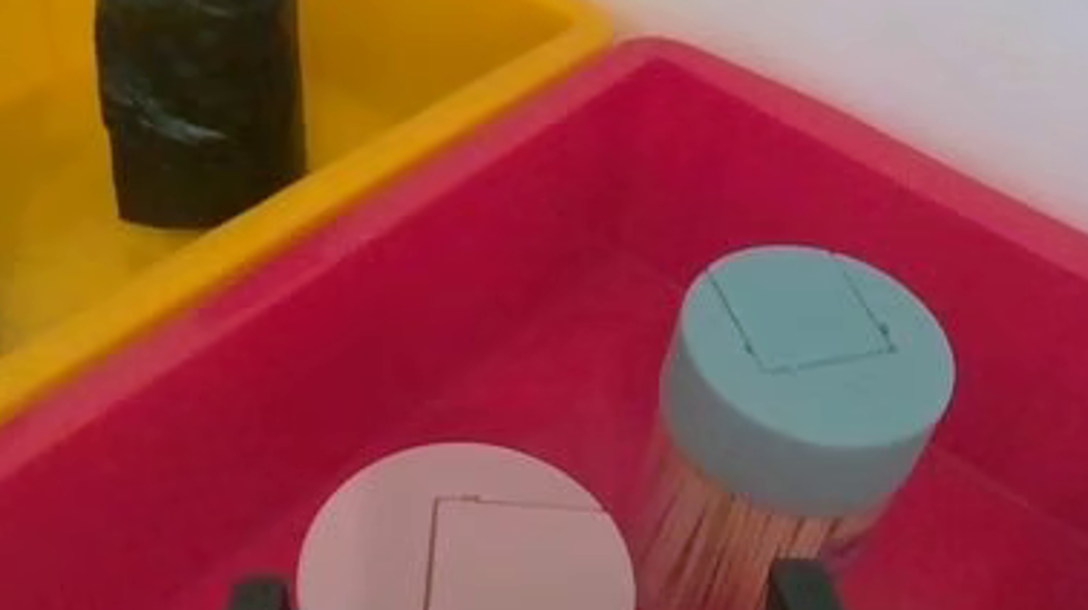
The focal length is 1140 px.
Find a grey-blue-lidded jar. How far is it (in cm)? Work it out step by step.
Position in the image: (810, 369)
Edge pixels: (659, 422), (893, 493)
Size in pixels = √((893 − 659)² + (493 − 422)²) = 245 px
Real size ≈ 4.2 cm
Depth = focal length × real size ÷ size in pixels = 1140 × 4.2 ÷ 245 = 19.5 cm
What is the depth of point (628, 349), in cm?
29.9
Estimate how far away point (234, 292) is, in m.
0.22
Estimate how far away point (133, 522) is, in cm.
21.6
